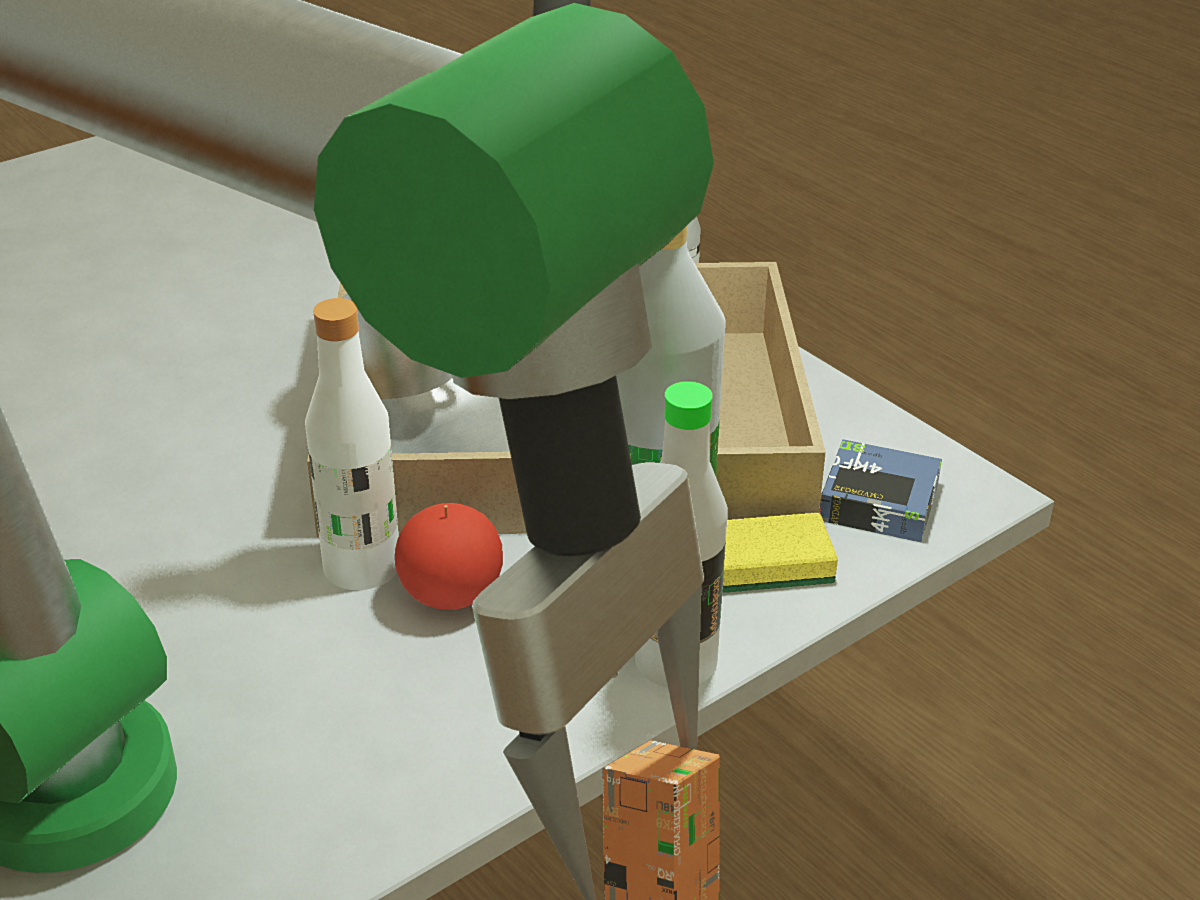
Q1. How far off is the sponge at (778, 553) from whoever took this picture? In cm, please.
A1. 121.6 cm

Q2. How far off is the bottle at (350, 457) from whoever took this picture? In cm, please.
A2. 114.5 cm

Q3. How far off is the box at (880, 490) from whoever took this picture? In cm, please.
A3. 127.7 cm

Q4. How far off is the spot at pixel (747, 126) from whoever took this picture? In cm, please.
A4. 351.1 cm

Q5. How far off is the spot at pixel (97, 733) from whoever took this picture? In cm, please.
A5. 98.0 cm

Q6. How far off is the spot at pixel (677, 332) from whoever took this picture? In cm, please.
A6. 105.8 cm

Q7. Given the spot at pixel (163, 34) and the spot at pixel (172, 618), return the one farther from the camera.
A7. the spot at pixel (172, 618)

